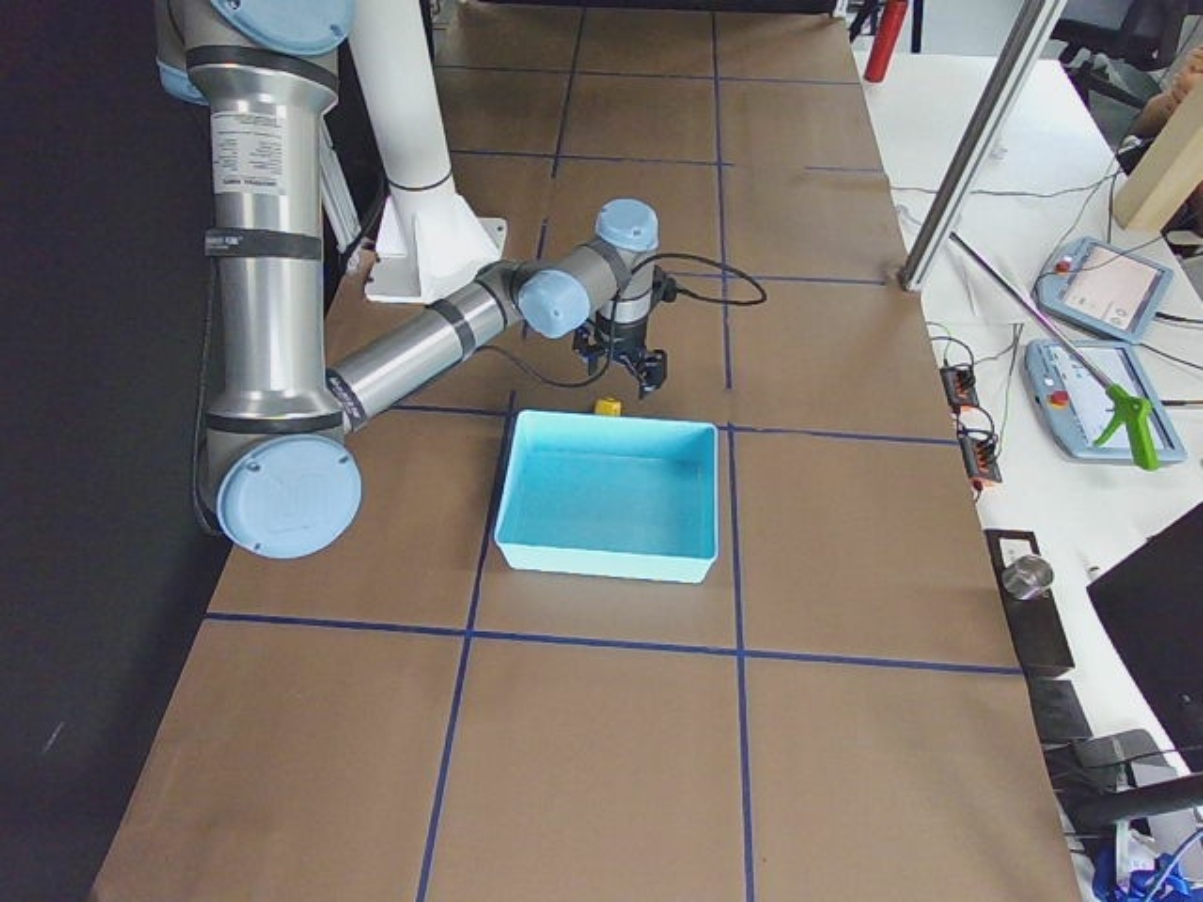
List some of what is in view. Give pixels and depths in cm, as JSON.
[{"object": "red cylinder", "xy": [888, 27], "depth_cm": 199.7}, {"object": "wooden board", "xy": [1155, 190], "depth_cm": 164.6}, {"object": "turquoise plastic bin", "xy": [619, 497], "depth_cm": 115.3}, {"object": "black monitor corner", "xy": [1149, 606], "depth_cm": 90.7}, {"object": "aluminium frame post", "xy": [1027, 38], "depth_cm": 103.0}, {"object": "metal cup", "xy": [1027, 577], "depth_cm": 108.3}]
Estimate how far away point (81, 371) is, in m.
0.856
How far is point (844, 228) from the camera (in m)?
1.559
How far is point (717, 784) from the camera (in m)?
0.910
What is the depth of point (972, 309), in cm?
156.0
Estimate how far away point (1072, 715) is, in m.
1.029
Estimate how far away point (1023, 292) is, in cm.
154.8
